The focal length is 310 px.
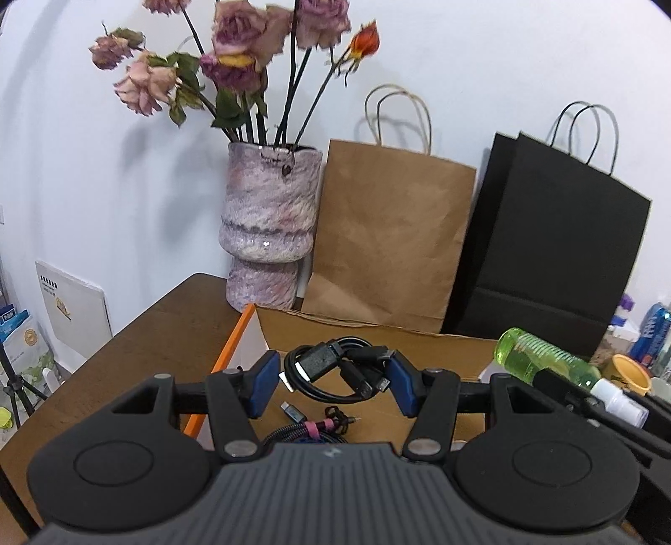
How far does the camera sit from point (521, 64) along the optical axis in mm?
325

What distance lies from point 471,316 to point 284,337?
0.789ft

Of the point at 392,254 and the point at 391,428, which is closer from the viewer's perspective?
the point at 391,428

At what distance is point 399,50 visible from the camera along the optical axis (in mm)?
360

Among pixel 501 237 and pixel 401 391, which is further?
pixel 501 237

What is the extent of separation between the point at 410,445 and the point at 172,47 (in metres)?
0.655

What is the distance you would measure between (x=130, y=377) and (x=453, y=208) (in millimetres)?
451

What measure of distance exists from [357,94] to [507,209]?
264 millimetres

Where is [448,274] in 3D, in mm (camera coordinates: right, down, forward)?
(157, -8, 412)

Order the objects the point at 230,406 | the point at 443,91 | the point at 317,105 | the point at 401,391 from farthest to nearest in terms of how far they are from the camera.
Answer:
the point at 317,105, the point at 443,91, the point at 401,391, the point at 230,406

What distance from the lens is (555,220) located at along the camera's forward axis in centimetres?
31.5

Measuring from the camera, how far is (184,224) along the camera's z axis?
1.771ft

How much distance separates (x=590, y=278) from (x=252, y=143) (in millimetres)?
482

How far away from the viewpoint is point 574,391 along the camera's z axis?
121 mm

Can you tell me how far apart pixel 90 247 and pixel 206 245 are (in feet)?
1.281

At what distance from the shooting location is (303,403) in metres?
0.319

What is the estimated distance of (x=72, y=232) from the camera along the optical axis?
615mm

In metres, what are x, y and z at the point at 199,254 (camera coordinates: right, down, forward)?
(-0.257, -0.049, 0.560)

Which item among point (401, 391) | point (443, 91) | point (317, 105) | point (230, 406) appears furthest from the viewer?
point (317, 105)

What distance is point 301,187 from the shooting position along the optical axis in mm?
374

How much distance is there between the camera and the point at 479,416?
1.085 ft

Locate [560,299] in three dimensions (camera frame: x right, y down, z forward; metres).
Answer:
(0.309, 0.026, 0.345)

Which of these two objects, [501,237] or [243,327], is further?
[501,237]
